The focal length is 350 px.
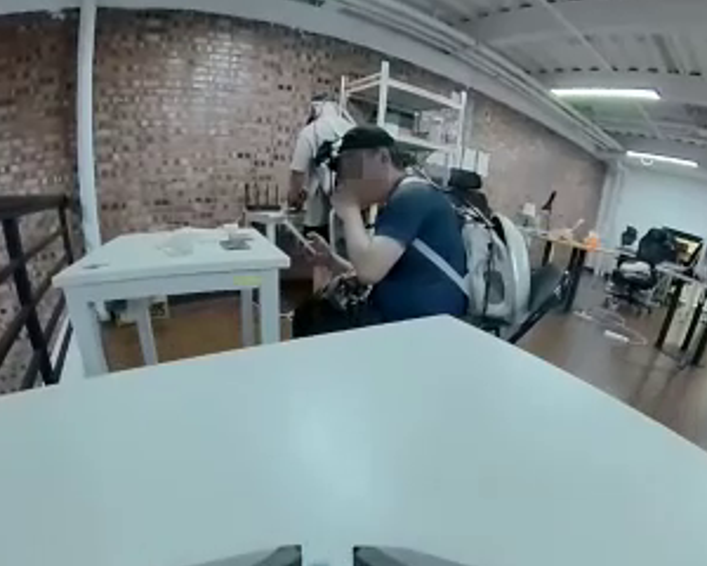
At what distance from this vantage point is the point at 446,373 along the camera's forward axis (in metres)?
0.37

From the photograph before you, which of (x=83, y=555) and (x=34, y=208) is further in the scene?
(x=34, y=208)

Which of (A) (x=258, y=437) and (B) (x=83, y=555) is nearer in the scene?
(B) (x=83, y=555)

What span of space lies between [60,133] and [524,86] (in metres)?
4.96

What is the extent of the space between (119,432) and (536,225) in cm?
521.4

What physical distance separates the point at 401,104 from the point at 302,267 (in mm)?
1858

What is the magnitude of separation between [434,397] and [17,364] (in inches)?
115.79

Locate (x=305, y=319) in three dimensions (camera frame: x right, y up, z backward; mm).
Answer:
(-168, -124, -1235)

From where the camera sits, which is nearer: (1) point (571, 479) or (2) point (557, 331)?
(1) point (571, 479)

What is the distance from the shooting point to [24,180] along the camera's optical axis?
200.5 centimetres

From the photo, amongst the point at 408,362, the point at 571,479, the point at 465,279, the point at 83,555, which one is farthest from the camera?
the point at 465,279

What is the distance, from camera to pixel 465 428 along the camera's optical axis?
0.920ft

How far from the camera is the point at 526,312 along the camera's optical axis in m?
1.11

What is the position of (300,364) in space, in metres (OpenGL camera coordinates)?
(-0.057, -0.086, -0.373)

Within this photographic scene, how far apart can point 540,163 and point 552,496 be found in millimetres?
6055

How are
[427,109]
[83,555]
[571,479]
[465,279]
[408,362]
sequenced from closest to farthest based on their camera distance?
[83,555]
[571,479]
[408,362]
[465,279]
[427,109]

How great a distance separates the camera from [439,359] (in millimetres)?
405

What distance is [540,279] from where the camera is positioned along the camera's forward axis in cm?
105.8

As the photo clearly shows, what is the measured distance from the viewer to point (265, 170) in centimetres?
311.3

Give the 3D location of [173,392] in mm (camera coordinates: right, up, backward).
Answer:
(-172, -98, -301)

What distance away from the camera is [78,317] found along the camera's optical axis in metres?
0.77

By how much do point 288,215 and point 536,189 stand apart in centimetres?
431.8

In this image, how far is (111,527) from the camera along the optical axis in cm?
15.1
